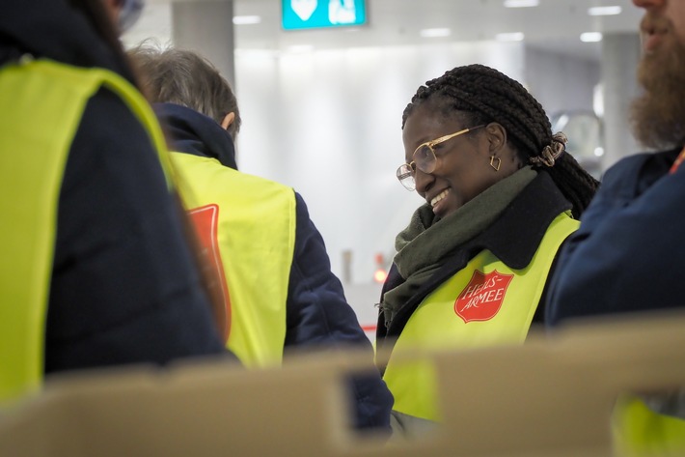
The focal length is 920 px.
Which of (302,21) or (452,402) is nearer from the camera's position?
(452,402)

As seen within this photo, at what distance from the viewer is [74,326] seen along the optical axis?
2.24 feet

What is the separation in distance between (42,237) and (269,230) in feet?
4.00

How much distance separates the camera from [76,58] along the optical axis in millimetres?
774

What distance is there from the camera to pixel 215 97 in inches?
89.0

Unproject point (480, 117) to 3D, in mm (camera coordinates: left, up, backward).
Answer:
(-399, 320, -2648)

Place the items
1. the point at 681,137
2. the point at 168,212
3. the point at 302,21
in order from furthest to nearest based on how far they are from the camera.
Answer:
the point at 302,21 → the point at 681,137 → the point at 168,212

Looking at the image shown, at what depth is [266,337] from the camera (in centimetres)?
180

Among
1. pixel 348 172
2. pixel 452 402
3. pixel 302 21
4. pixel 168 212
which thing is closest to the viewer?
pixel 452 402

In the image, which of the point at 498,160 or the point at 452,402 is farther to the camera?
the point at 498,160

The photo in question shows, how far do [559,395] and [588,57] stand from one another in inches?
681

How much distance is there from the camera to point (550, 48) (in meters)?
15.5

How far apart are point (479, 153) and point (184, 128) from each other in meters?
0.95

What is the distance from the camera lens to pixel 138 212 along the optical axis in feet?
2.35

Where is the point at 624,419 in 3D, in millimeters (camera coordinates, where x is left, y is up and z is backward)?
(-236, -160, -770)

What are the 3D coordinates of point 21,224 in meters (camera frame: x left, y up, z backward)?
(0.22, 0.00, -0.63)

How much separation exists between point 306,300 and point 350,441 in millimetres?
1517

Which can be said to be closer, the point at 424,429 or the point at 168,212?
the point at 168,212

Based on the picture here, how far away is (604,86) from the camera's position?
14383 mm

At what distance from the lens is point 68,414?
1.29ft

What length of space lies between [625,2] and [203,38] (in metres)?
5.56

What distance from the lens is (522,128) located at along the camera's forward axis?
8.64 ft

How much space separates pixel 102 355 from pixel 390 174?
14.0 m
